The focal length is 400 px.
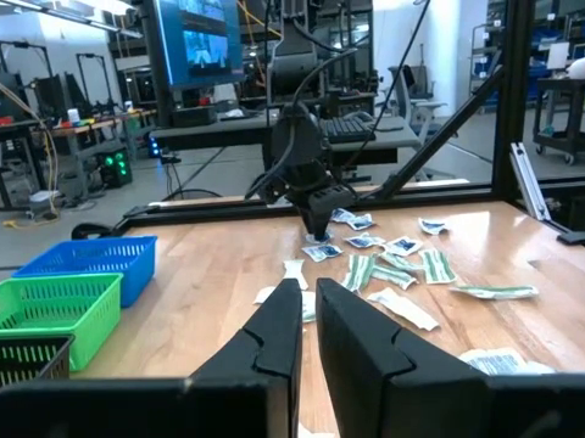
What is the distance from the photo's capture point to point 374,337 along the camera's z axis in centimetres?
7.0

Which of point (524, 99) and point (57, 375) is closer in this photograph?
point (57, 375)

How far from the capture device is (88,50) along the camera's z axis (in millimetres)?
4233

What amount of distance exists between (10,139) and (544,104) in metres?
4.92

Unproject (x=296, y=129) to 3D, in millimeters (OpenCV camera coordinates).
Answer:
(4, -108, 478)

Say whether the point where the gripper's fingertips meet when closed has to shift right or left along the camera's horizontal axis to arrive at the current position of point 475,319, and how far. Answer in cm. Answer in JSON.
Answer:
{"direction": "right", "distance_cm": 18.1}

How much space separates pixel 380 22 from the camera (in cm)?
338.0

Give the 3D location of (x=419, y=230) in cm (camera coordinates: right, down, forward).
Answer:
(20.2, 1.9, 64.4)

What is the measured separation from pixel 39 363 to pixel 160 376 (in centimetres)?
10.5

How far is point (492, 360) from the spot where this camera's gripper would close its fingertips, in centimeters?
30.1

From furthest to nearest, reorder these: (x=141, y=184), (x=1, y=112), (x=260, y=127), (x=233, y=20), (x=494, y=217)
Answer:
1. (x=141, y=184)
2. (x=1, y=112)
3. (x=233, y=20)
4. (x=260, y=127)
5. (x=494, y=217)

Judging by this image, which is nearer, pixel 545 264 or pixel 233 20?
pixel 545 264

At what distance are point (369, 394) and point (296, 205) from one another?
0.54m

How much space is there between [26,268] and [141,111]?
399.3cm

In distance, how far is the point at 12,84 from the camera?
339.1 centimetres

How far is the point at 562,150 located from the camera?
11.148 ft

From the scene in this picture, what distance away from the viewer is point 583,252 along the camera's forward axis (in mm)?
533

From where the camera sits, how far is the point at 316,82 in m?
0.53

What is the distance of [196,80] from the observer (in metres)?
1.23

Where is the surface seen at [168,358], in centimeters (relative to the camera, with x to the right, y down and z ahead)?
(-12.2, 13.8, 38.0)

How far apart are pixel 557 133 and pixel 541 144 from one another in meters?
0.14

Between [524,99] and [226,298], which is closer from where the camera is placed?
[226,298]

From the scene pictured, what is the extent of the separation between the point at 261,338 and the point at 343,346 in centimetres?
1.8

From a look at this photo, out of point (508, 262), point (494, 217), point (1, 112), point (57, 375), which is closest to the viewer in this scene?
point (57, 375)

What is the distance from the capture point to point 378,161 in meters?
1.08

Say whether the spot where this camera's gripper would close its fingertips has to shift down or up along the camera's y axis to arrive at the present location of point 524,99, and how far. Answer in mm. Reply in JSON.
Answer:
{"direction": "up", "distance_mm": 221}

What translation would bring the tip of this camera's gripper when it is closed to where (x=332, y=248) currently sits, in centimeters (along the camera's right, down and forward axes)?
(5.5, 2.5, 48.9)
